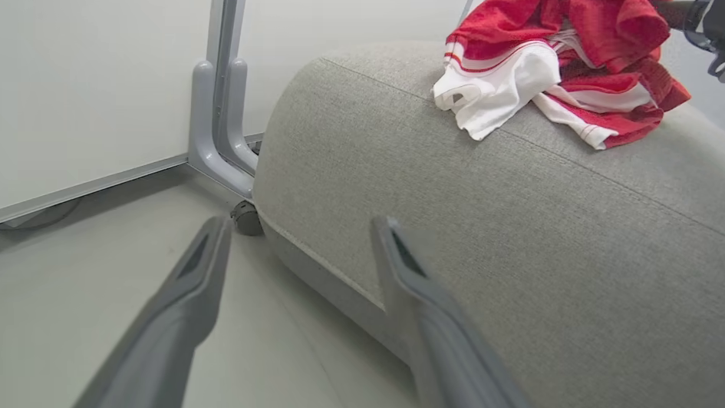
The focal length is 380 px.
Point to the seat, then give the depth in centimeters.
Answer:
(588, 257), 30.3 centimeters

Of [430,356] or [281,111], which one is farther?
[281,111]

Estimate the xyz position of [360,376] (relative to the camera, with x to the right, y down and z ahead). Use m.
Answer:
(-0.003, 0.220, 0.485)

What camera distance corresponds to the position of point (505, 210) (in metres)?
0.33

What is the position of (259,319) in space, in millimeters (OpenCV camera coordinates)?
(-140, 158, 504)

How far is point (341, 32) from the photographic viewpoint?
2.884 ft

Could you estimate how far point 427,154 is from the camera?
1.150 ft

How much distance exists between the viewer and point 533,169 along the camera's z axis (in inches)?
12.55

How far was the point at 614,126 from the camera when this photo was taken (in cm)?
33.0

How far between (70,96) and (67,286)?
0.809 ft

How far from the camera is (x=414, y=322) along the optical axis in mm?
73

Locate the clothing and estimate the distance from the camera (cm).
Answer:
[574,34], 35.1 cm

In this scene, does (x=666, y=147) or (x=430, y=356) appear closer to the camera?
(x=430, y=356)

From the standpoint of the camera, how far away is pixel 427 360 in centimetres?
6.7

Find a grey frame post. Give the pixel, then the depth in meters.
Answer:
(221,126), 0.687 meters

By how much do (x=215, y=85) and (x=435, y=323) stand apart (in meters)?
0.67

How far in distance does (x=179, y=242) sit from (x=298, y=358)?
266 mm

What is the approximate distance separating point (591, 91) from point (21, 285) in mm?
671

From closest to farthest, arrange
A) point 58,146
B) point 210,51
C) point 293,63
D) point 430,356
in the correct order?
point 430,356, point 58,146, point 210,51, point 293,63

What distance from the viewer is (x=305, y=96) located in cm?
41.7
